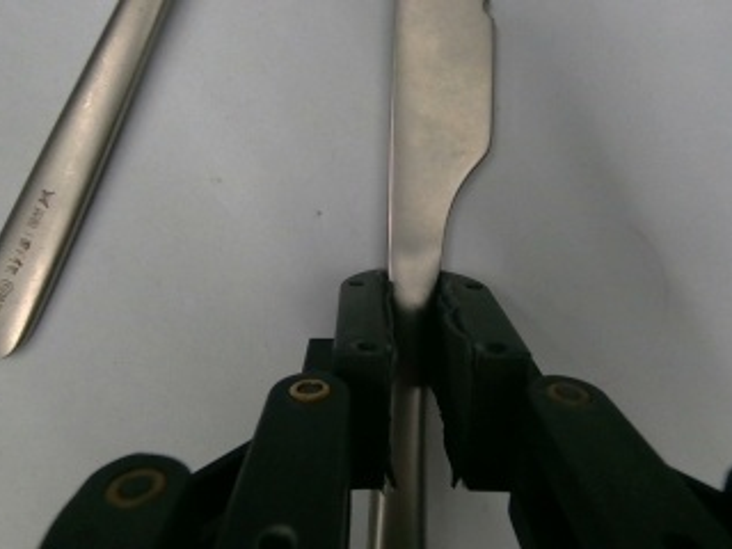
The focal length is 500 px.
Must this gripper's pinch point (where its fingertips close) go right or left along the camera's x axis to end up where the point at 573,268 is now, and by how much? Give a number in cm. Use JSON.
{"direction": "right", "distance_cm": 3.7}

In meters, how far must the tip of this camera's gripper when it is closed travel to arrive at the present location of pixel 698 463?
0.08

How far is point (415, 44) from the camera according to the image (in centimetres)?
8.6

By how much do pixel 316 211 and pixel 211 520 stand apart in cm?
6.1

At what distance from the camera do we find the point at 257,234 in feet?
0.34

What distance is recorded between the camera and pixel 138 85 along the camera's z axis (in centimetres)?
9.9

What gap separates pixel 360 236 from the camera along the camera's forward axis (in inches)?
4.04

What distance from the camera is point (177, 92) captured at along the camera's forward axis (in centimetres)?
9.9

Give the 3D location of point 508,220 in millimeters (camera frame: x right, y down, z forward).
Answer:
(30, -11, 105)

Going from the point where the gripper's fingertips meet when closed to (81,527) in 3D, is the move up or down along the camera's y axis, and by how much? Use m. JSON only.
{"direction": "down", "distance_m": 0.019}

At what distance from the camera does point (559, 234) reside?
106mm

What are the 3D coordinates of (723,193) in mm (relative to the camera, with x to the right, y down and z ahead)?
(77, -17, 107)

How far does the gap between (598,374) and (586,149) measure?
48 millimetres

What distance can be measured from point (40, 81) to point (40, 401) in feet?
0.22

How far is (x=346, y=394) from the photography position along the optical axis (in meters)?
0.07

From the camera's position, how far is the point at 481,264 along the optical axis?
0.10 metres

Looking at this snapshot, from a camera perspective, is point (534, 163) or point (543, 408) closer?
point (543, 408)

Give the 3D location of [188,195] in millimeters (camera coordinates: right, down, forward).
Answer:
(-36, -16, 101)

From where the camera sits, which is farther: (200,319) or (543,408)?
(200,319)

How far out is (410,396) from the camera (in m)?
0.09

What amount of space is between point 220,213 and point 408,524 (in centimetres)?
7.0

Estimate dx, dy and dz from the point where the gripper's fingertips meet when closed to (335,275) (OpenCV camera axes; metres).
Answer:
(-0.014, -0.006, -0.008)

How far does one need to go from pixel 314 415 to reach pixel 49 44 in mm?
92

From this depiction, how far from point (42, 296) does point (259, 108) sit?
5.9 cm
